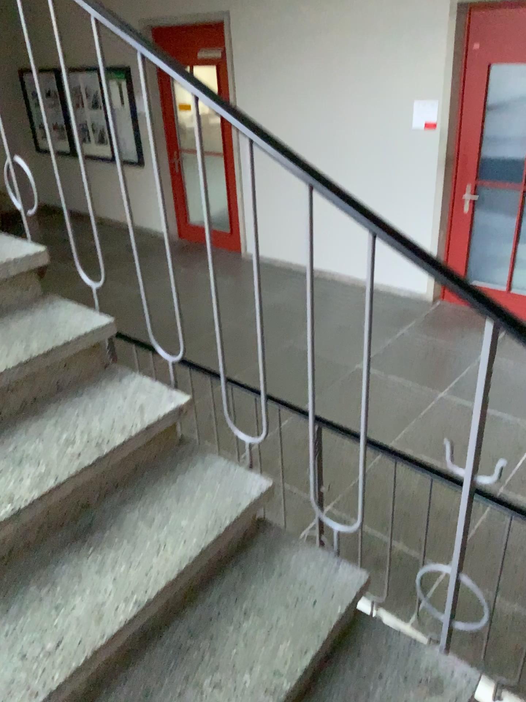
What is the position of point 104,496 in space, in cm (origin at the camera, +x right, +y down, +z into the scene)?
(-41, 40, 152)

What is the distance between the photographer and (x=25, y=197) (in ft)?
6.00

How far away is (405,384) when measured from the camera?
4285 millimetres

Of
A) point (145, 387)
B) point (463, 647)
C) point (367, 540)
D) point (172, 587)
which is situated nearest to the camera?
point (172, 587)

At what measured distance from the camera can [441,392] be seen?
4160 millimetres

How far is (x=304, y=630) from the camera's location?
1.34 m

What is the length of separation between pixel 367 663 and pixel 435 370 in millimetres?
3277

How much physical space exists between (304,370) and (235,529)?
0.47 meters

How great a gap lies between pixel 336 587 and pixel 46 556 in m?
0.70

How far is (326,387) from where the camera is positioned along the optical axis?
4.23m

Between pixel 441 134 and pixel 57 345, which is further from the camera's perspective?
pixel 441 134

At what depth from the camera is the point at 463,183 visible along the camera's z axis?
4762 millimetres

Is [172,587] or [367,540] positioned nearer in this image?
[172,587]

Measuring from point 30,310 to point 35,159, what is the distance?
1.52 feet

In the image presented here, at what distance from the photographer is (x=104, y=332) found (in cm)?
174

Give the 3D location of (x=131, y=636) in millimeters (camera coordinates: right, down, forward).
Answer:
(-278, 625, 1247)

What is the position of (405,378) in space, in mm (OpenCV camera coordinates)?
(1072, 261, 4359)

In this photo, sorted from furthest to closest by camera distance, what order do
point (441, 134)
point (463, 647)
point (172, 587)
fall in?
1. point (441, 134)
2. point (463, 647)
3. point (172, 587)

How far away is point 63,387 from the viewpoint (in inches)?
67.0

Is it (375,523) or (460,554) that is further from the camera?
(375,523)

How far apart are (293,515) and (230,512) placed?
151cm

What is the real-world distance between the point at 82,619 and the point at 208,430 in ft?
7.21

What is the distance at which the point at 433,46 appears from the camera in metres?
4.53
